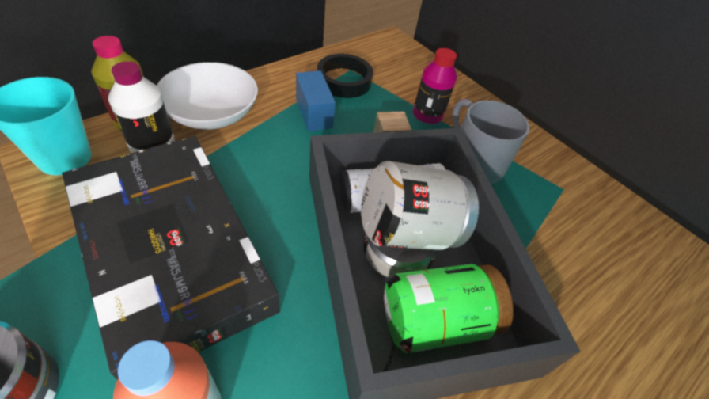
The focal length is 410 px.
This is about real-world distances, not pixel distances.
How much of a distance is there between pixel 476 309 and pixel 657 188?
488 mm

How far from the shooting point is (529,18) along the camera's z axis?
0.717 metres

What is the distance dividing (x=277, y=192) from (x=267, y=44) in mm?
608

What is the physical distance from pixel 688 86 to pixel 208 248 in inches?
26.36

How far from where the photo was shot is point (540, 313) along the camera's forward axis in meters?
0.399

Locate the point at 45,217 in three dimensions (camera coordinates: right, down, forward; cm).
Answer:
(-35.9, 2.1, 48.2)

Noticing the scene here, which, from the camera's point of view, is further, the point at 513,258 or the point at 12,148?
the point at 12,148

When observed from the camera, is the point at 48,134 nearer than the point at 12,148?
Yes

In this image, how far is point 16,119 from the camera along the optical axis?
0.499m

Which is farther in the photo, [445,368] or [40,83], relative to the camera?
[40,83]

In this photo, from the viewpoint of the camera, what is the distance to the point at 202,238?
0.436m

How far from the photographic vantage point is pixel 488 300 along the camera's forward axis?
385 millimetres

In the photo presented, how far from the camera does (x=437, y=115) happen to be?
2.161 ft

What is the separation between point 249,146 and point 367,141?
18.2 cm

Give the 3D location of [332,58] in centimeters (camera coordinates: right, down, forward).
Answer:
(-3.8, -24.4, 72.0)

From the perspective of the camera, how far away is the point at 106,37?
1.689ft

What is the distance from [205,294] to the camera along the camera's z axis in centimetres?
39.7
